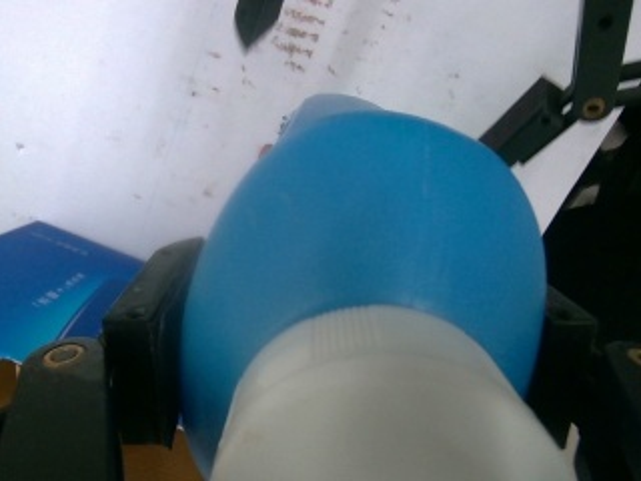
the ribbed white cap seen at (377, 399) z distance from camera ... 0.05 m.
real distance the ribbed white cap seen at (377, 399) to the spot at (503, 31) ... 0.34 m.
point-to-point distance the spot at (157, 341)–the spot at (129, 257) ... 0.31 m.
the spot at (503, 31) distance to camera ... 0.32 m.
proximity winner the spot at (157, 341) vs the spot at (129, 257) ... The spot at (157, 341).
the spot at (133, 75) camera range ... 0.32 m.
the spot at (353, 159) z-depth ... 0.07 m.
